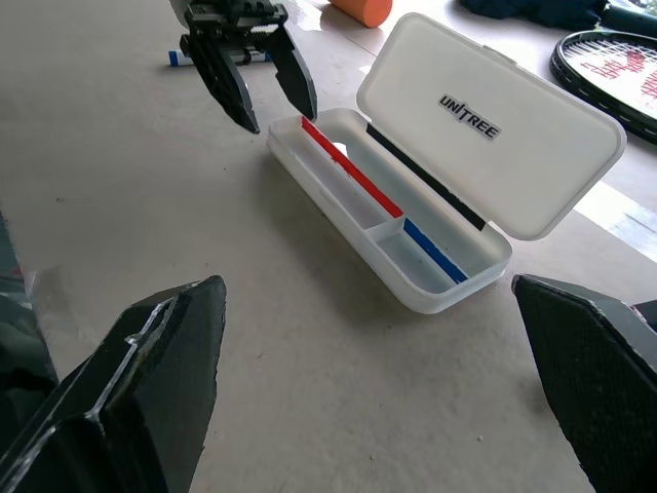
Question: For this image, is the camera closer to the point at (120, 174) or not, when compared with the point at (549, 217)? (Y/N)
Answer: N.

Question: For this image, is the camera closer to the point at (478, 440) or not, when compared with the point at (134, 221)? (Y/N)
Answer: Y.

Question: For this image, is the camera closer to the point at (651, 38) or not, when compared with the point at (36, 153)? (Y/N)
Answer: N.

